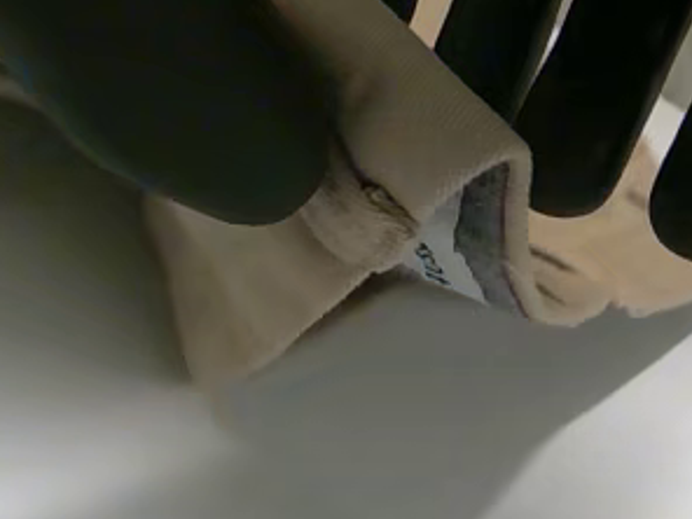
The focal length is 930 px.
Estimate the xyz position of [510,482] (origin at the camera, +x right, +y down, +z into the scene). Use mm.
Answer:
(43, 58, 239)

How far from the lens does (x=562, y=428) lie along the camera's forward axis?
26.8 centimetres

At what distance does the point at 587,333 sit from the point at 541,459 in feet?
0.27

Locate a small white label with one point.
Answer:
(450, 258)

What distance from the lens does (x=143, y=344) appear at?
8.82 inches

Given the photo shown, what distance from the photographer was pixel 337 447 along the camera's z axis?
0.739 feet

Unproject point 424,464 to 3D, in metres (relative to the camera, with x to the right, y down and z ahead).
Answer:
(0.020, 0.051, 0.233)

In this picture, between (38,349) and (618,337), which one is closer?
(38,349)

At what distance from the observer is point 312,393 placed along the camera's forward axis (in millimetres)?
238

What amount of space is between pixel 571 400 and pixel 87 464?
152 millimetres

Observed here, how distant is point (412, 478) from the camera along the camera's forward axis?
227 millimetres

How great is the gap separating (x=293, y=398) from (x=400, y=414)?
0.101ft

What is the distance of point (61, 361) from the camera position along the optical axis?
0.21 metres

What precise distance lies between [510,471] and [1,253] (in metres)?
0.14

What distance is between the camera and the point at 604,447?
268mm

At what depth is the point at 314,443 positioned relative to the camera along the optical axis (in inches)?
8.76
